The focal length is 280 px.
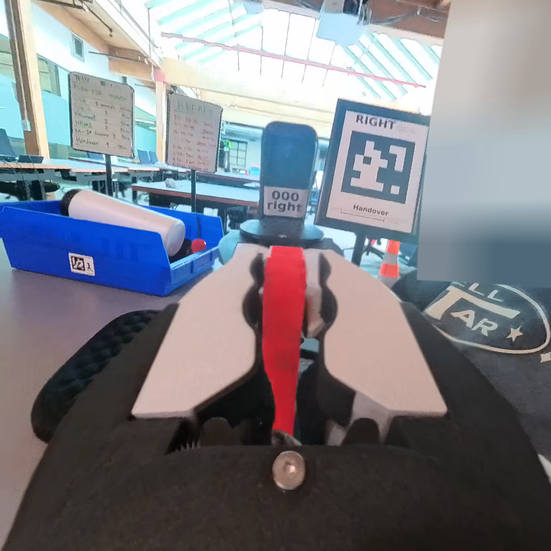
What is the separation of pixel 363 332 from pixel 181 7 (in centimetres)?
667.5

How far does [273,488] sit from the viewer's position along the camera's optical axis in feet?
0.156

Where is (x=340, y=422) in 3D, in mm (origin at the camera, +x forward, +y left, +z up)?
(74, -18, -39)

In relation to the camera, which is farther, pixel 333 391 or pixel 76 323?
pixel 76 323

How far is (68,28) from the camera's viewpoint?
5.152m

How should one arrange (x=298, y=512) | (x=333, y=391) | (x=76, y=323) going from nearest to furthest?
(x=298, y=512), (x=333, y=391), (x=76, y=323)

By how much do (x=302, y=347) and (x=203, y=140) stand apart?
141.7 cm

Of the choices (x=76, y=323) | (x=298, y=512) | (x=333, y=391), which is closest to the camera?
(x=298, y=512)

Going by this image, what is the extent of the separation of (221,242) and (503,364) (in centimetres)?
21.5

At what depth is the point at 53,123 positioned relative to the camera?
17.111ft

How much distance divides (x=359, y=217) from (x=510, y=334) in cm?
48.4

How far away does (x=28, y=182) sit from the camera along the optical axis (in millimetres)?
2790

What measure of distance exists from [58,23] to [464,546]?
24.523 feet

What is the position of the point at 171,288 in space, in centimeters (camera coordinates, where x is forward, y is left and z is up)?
(45.3, 15.9, -2.0)

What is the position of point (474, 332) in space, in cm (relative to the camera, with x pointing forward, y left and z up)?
(21.4, -15.7, -4.5)

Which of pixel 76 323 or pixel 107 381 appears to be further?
pixel 76 323

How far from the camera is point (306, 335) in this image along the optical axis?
0.145 m

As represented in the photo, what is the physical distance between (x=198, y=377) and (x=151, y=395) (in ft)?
0.035

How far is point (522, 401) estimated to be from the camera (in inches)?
6.18

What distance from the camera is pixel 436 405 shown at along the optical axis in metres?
0.061

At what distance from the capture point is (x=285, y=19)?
15.072ft

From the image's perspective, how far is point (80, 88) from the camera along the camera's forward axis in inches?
51.74
